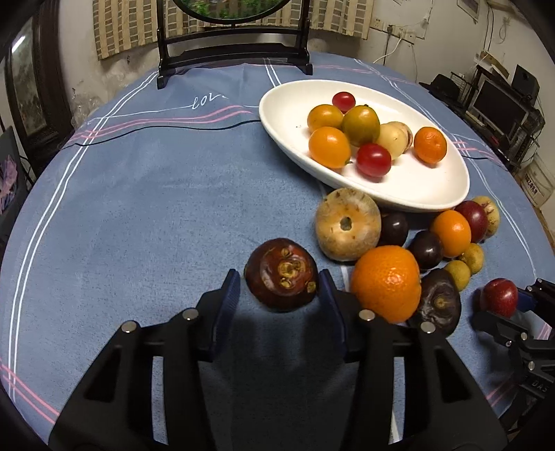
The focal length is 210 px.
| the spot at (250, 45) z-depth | 386 mm |
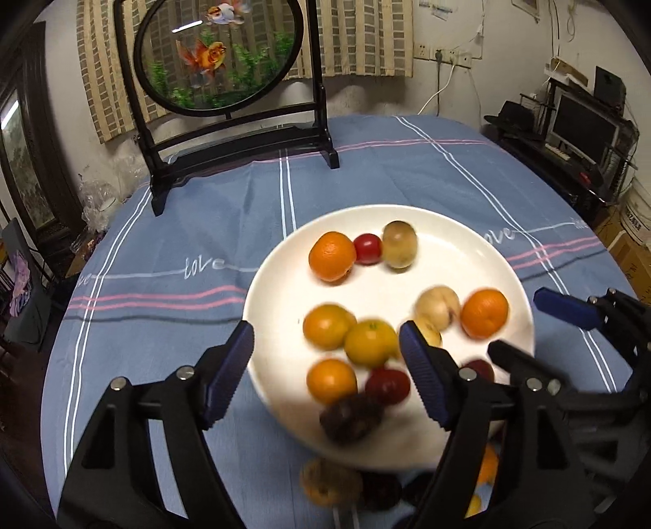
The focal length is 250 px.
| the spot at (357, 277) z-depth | 247 mm |
